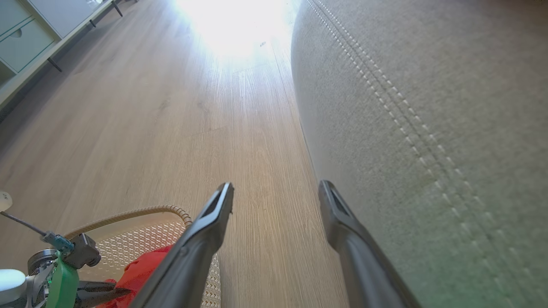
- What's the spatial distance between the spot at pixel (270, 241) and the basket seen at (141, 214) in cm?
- About 23.3 cm.
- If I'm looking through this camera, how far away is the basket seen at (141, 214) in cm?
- About 33.0 cm.
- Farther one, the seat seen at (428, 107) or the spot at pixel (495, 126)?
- The seat seen at (428, 107).
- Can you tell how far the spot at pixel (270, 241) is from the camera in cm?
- About 41.9 cm.
